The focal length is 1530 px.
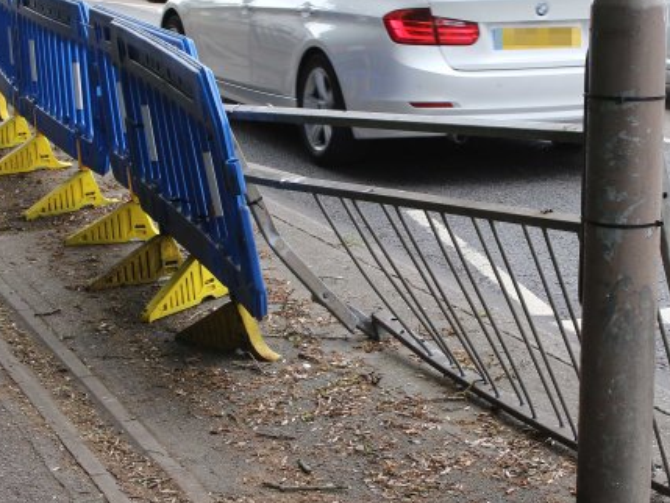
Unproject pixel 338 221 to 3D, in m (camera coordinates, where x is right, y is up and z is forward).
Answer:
(0.02, 0.17, 8.51)

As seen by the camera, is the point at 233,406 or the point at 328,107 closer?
the point at 233,406

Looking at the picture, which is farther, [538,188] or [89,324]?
[538,188]

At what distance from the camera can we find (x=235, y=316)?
5841mm

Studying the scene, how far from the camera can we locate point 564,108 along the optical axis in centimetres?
920

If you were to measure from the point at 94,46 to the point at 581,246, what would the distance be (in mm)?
3929

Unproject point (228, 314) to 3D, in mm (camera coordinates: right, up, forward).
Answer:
(-404, -240, 5865)

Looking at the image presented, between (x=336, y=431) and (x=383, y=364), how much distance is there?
2.29 ft

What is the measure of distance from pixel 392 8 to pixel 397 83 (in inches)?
17.8

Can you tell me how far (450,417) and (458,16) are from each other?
422 cm

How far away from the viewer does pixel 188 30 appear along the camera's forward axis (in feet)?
37.2

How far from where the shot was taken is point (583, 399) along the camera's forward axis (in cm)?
412

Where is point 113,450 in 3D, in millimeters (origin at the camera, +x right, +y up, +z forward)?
(-725, -650, 5071)

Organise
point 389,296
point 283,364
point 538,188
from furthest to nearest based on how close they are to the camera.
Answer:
1. point 538,188
2. point 389,296
3. point 283,364

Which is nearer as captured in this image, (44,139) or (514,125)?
(514,125)

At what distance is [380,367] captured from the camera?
5762 mm

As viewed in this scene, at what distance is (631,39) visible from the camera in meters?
3.84

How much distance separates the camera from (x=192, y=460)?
4970 mm

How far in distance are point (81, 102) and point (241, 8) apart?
2.86 meters

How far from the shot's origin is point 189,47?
6127mm

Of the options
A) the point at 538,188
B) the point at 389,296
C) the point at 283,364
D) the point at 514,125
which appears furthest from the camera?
the point at 538,188

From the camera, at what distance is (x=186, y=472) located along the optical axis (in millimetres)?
4858

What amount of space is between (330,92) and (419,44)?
857 millimetres
